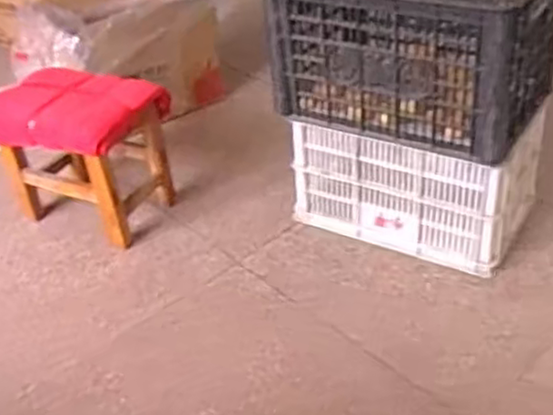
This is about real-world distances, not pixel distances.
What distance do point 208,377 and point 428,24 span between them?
71.3cm

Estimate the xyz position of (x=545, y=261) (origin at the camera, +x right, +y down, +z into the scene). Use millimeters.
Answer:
(553, 112, 1420)

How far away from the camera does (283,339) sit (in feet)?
4.257

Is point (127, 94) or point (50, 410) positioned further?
point (127, 94)

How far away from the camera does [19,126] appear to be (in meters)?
1.590

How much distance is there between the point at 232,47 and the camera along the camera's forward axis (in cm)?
201.7

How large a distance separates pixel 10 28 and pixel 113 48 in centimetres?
83.3

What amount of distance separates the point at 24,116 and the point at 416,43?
2.910 feet

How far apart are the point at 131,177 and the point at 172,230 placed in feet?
0.898

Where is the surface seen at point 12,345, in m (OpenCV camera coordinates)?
(-0.517, 0.271, 1.391)

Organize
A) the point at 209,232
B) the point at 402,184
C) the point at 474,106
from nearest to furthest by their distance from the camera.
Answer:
1. the point at 474,106
2. the point at 402,184
3. the point at 209,232

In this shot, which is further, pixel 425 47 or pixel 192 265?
pixel 192 265

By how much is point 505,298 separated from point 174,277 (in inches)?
26.62

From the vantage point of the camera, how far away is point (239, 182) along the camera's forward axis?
175.4 cm

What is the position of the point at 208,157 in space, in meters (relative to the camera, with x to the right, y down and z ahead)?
(-0.181, -0.133, 1.876)

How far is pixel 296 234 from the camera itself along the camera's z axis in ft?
5.168

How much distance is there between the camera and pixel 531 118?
1.366 meters

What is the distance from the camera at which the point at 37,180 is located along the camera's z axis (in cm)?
163.6

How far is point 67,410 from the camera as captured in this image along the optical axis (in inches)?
48.29

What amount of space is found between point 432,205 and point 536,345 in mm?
334

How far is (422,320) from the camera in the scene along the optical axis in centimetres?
131.7

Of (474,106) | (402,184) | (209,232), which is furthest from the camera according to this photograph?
(209,232)

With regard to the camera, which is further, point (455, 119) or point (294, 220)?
point (294, 220)
